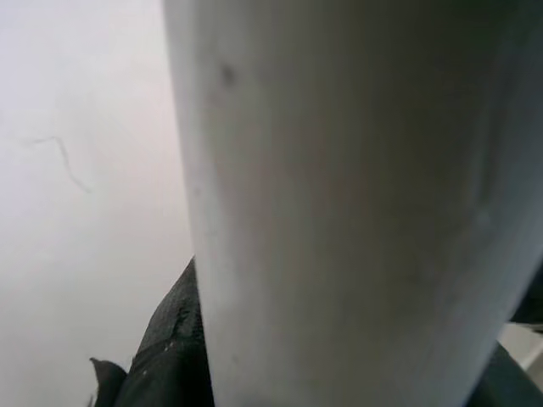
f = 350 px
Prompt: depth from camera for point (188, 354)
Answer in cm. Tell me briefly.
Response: Looks like 6.4 cm.

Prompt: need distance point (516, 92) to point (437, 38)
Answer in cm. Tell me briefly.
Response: ~1.5 cm

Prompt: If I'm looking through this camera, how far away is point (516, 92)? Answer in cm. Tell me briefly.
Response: Somewhere near 4.9 cm.

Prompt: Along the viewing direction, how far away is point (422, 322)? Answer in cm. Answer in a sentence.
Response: Its depth is about 6.1 cm.

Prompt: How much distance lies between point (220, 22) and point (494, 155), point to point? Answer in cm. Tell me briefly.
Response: Close to 5.4 cm.

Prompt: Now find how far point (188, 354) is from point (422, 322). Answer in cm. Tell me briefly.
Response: Best guess: 4.3 cm.

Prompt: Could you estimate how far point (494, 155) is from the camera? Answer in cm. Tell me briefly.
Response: Approximately 5.3 cm.

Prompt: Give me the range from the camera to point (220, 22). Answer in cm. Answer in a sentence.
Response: I'd say 6.7 cm.

